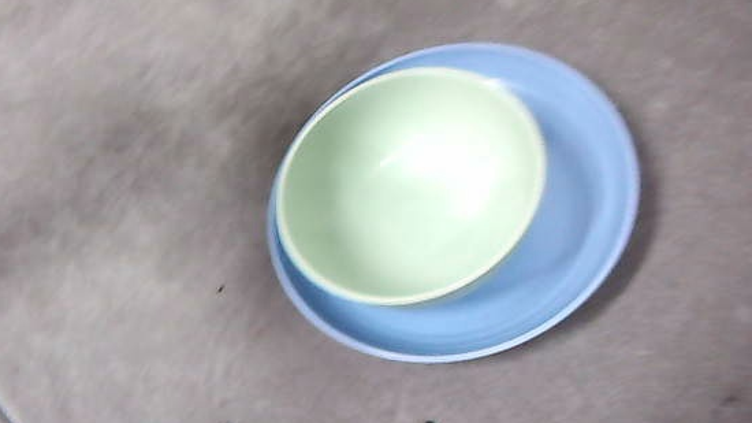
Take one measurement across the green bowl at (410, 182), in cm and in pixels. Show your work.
Actual size ~ 13.7 cm
Edge pixels: (286, 248), (535, 124)
Apparent size = sqrt((535 - 286)**2 + (248 - 124)**2) = 278 px
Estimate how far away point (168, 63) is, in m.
0.488
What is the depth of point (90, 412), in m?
0.388
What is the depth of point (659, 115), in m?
0.338
